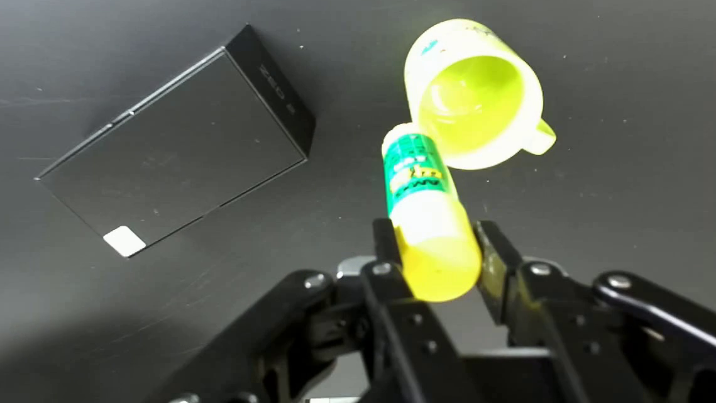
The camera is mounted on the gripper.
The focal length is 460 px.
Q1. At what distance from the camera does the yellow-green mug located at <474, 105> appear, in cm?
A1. 39.2 cm

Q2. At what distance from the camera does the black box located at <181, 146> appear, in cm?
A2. 35.4 cm

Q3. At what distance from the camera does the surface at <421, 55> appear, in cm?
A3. 34.7 cm

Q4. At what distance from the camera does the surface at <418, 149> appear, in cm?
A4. 20.8 cm

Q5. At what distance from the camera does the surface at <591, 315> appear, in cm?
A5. 10.0 cm

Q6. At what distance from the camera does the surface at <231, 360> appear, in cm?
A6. 9.1 cm

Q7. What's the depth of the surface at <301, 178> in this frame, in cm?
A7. 45.9 cm

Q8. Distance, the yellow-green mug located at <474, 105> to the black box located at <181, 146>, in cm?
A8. 24.0 cm

